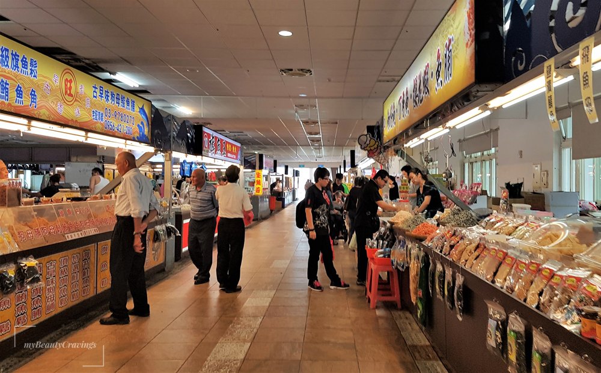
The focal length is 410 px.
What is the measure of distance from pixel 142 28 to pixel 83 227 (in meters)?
3.53

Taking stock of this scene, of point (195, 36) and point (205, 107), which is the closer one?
point (195, 36)

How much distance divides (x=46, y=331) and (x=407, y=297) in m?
3.56

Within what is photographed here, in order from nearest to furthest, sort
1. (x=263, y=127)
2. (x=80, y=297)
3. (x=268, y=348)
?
(x=268, y=348) < (x=80, y=297) < (x=263, y=127)

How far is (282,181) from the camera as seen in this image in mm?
27594

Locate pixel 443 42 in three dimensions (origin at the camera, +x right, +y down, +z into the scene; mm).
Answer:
(1235, -1248, 3521)

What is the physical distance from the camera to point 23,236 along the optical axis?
348 cm

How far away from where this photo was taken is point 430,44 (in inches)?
157

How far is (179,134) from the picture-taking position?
7391mm

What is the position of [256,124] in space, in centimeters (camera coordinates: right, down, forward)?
(-155, -217, 1424)

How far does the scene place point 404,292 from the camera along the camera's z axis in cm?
463

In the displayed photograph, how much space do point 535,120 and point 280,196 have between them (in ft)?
55.8

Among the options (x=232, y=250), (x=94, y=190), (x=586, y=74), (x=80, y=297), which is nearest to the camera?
(x=586, y=74)

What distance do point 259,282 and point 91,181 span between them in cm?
477

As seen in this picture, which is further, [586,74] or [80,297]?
[80,297]

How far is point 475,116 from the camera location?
349cm

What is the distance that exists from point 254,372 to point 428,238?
1.82 m

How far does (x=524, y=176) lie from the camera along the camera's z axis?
8.11m

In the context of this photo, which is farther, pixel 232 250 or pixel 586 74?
pixel 232 250

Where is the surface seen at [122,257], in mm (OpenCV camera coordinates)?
(-1746, 697, 4000)

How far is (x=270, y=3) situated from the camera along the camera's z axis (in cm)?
537

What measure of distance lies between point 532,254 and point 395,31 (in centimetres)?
510

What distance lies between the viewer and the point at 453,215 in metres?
3.88
